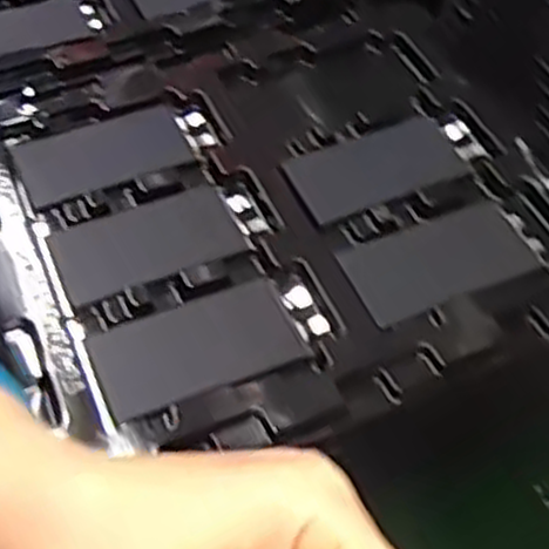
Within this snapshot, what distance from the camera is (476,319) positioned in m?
0.389

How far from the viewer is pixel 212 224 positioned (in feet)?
1.378

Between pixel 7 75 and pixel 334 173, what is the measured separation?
0.675 ft

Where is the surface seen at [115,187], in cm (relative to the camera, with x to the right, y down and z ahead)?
(-7.6, -4.2, 42.9)

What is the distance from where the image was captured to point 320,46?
495 mm

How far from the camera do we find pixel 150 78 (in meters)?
0.478

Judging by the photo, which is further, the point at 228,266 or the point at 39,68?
the point at 39,68

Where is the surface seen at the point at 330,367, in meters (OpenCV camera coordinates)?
(0.022, 0.036, 0.372)

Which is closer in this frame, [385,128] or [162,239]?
[162,239]

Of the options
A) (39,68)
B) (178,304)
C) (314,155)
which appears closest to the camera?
(178,304)

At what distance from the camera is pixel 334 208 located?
427 millimetres

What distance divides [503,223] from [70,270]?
20.0 centimetres

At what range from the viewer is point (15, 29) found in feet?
1.743

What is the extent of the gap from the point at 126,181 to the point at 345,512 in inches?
9.84

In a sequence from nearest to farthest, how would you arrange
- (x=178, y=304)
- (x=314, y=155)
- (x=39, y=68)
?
1. (x=178, y=304)
2. (x=314, y=155)
3. (x=39, y=68)

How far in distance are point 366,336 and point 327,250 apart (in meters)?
0.049

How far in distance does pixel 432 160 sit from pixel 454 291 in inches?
3.02

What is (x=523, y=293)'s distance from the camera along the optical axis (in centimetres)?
40.5

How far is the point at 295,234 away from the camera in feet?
1.369

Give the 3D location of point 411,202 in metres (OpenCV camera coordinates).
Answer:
(0.064, -0.035, 0.432)

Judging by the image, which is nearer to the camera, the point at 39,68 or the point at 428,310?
the point at 428,310

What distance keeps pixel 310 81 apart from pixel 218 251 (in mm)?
132

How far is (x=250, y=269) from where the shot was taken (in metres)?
0.407
